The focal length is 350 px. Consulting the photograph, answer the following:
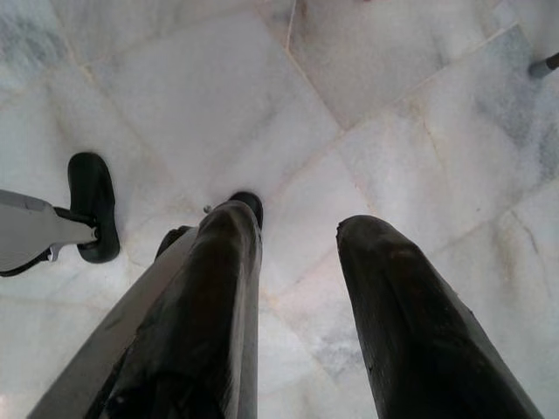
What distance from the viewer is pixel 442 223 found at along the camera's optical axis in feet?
2.118

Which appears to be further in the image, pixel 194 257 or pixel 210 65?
pixel 210 65

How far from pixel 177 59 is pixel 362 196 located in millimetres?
398

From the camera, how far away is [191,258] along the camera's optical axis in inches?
2.82

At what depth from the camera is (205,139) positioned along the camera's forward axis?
611 mm

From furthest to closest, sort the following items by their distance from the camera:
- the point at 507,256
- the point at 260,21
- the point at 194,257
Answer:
the point at 507,256 → the point at 260,21 → the point at 194,257

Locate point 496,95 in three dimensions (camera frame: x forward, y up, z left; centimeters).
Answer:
(61.2, 19.7, -38.6)

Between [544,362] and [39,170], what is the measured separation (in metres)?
1.026

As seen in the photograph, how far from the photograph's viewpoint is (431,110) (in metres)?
0.612

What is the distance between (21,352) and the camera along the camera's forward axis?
2.196 ft

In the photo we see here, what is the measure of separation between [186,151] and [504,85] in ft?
1.869

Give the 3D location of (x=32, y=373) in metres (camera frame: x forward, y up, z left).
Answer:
(0.677, -0.318, 0.469)

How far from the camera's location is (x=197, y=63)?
593 millimetres

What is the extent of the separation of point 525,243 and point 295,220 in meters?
0.439

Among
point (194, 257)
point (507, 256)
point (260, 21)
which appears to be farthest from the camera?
point (507, 256)

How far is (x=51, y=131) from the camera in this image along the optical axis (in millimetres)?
611

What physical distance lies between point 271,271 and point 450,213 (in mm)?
347

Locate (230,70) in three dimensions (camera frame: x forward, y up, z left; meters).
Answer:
(0.596, 0.234, 0.080)

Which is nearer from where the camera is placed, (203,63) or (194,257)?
(194,257)

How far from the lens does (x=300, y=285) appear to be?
2.133ft

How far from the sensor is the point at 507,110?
2.024 ft

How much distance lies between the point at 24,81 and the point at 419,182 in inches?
27.93

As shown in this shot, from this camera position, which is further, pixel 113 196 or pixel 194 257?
pixel 113 196
